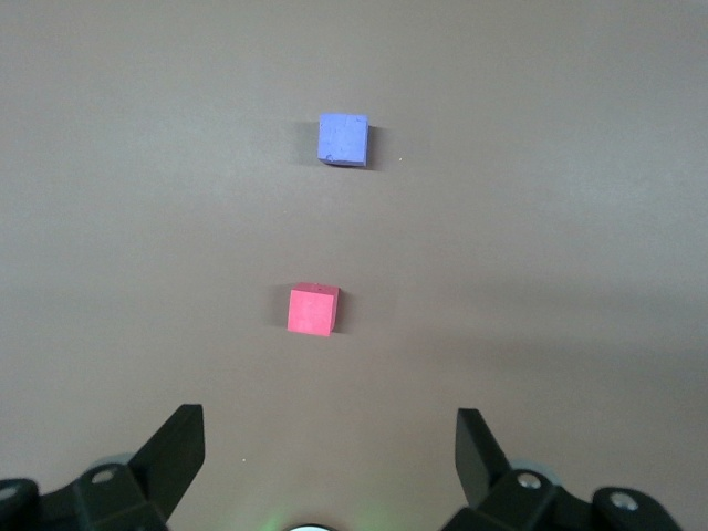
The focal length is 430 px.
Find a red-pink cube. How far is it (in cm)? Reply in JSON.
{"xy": [313, 301], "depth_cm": 58.9}
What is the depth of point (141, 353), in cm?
67.9
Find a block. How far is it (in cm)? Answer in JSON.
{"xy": [343, 144], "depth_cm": 55.7}
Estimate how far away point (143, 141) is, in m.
0.632
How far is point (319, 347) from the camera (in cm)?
65.9
